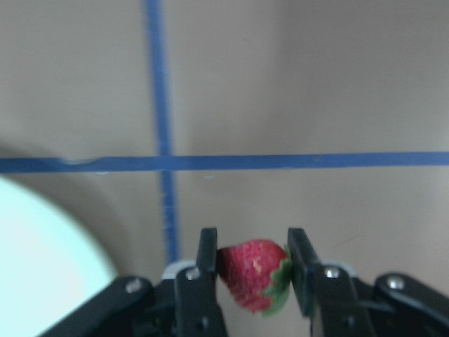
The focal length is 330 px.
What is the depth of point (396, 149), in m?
0.219
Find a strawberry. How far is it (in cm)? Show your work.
Location: (255, 268)
Opposite edges: (254, 239), (254, 312)
Apparent span = 312 - 239 = 73 px
Real span ≈ 3.0 cm
Depth = focal length · real span / apparent span = 330 · 3.0 / 73 = 13.6 cm
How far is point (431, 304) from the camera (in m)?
0.093
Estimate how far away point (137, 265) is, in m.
0.226
